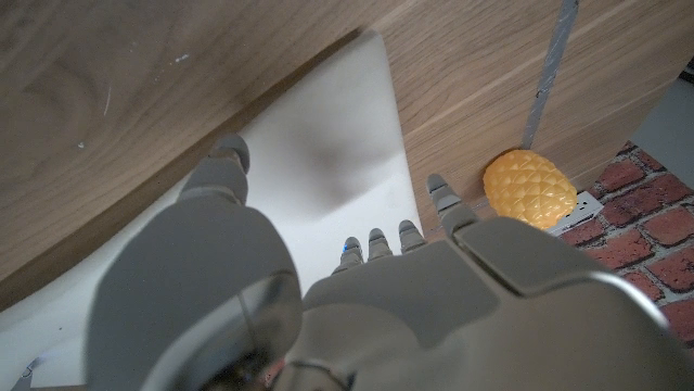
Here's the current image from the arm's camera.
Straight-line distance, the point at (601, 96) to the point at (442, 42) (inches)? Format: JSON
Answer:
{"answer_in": 10.8}
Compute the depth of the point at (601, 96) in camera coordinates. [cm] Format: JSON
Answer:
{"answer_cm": 30.6}
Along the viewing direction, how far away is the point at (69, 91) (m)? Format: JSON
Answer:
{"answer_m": 0.140}
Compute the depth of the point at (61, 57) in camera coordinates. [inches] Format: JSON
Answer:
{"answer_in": 5.1}
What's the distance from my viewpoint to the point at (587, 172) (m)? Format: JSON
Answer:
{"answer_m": 0.476}
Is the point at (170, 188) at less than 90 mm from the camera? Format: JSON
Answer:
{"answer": false}
